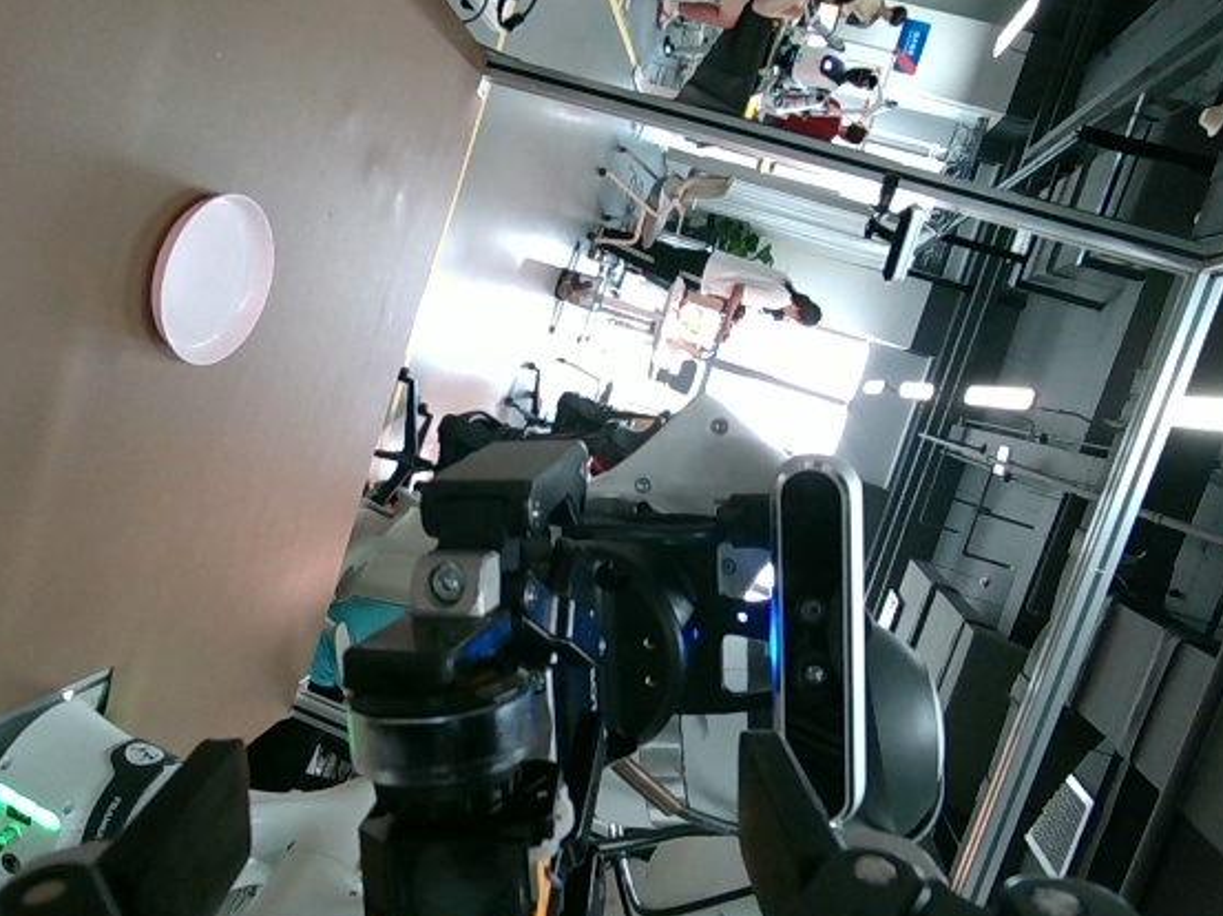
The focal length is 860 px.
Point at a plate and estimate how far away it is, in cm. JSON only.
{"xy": [215, 268], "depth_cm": 87.9}
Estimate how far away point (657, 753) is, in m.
0.39
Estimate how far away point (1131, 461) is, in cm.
137.5
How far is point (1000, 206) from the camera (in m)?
1.24
